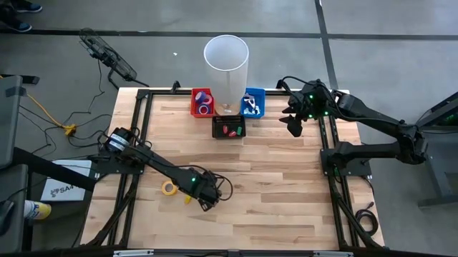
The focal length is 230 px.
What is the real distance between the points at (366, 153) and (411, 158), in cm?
15.2
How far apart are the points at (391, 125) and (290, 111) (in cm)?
33.4
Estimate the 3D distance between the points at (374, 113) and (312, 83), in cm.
20.1
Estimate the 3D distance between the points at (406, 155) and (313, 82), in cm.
35.4
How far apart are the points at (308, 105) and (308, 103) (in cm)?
1.0
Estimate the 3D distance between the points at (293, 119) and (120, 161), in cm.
68.4
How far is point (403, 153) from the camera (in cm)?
68.1
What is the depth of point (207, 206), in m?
0.877
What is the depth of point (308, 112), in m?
0.789
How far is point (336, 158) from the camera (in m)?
0.917
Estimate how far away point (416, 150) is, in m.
0.675
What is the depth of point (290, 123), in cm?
79.3
